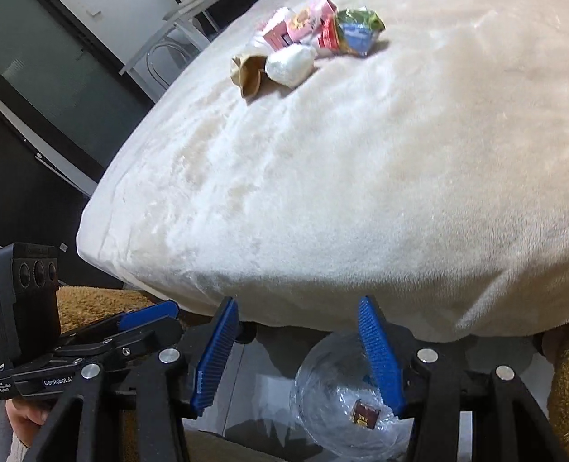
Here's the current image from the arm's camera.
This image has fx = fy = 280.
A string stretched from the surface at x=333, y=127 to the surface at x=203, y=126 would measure 20 centimetres.
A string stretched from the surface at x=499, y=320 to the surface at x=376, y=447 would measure 36 centimetres.
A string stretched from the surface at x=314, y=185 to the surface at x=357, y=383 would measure 48 centimetres.
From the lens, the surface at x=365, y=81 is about 21 centimetres away.
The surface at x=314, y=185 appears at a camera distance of 20 centimetres.
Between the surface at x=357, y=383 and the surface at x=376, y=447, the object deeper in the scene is the surface at x=357, y=383.
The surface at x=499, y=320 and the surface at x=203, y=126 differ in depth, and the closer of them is the surface at x=499, y=320.
